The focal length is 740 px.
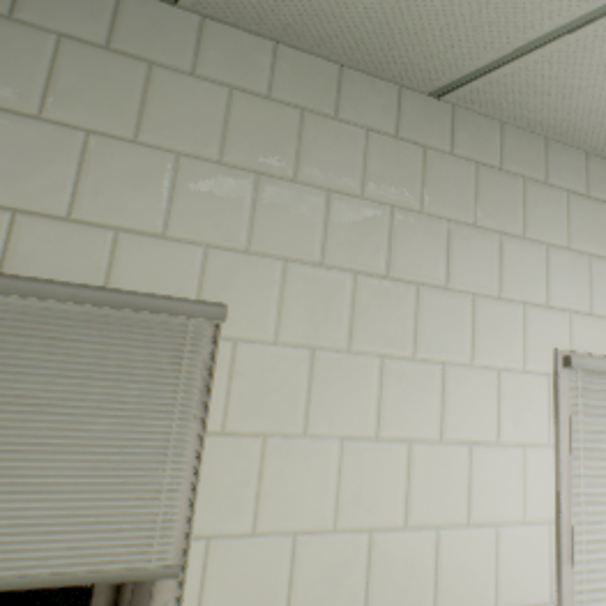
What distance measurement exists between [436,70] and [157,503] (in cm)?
152

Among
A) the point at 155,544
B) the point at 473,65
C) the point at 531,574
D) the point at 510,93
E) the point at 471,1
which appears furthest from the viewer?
the point at 531,574

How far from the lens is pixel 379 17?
2.07m

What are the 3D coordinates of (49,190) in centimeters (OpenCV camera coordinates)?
(-64, -31, 201)

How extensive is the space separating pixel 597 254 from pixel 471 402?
3.03ft

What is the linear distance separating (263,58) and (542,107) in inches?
41.5

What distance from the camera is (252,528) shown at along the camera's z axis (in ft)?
7.26

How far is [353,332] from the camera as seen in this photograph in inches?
94.6

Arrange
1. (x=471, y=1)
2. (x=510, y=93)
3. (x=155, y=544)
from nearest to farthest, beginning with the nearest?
(x=471, y=1)
(x=155, y=544)
(x=510, y=93)

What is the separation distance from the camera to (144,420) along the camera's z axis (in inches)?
80.8

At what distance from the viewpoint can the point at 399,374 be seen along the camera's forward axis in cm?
247

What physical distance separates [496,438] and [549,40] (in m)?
1.37

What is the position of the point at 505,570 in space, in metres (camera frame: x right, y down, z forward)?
(0.69, 0.85, 2.61)

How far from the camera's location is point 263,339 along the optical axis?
2261mm

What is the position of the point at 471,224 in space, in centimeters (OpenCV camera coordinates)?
(63, -29, 267)

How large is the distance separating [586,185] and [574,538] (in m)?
1.35

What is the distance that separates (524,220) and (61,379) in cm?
173

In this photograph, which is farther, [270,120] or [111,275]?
[270,120]

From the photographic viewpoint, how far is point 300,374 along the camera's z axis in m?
2.31

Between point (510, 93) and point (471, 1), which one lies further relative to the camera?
point (510, 93)

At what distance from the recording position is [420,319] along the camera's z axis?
8.30ft

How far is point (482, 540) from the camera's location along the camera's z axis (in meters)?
2.58

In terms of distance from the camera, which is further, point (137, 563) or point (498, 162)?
point (498, 162)
